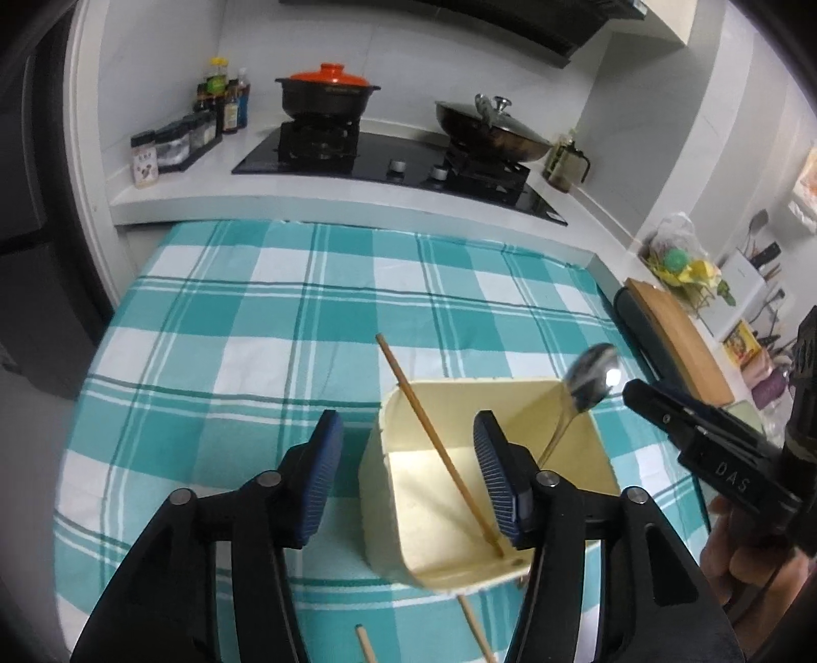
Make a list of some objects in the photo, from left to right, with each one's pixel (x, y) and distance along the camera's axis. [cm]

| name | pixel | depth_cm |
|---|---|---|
| spice jar | [172, 142] | 40.4 |
| spice jar | [195, 126] | 46.1 |
| spice jar | [200, 122] | 47.9 |
| spice jar | [208, 118] | 50.7 |
| sauce bottle | [243, 96] | 61.7 |
| black pot | [305, 100] | 50.3 |
| black gas stove | [346, 151] | 60.3 |
| cream plastic container | [419, 530] | 23.5 |

